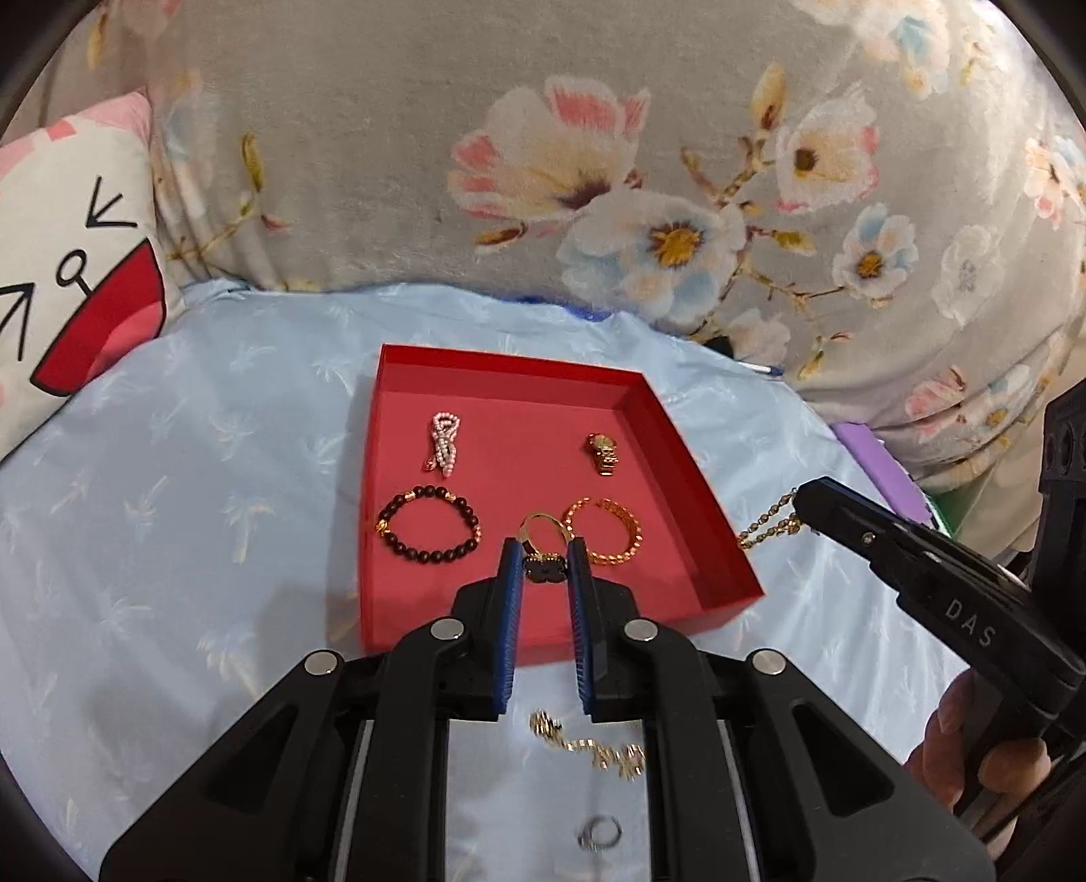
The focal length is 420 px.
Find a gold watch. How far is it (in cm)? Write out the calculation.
Location: (603, 453)
Edge pixels: (596, 432), (613, 473)
Apparent span = sqrt((613 - 596)^2 + (473 - 432)^2) = 44 px
Physical span ≈ 3.7 cm
Depth = focal length * physical span / apparent span = 420 * 3.7 / 44 = 35.3 cm
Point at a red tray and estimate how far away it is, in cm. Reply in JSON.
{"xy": [503, 360], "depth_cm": 34.7}
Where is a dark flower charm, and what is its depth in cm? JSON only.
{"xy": [544, 568], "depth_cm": 12.6}
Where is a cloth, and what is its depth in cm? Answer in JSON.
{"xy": [204, 509], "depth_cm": 20.6}
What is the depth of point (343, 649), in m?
0.185
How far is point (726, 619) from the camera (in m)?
0.247
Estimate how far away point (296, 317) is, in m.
0.352
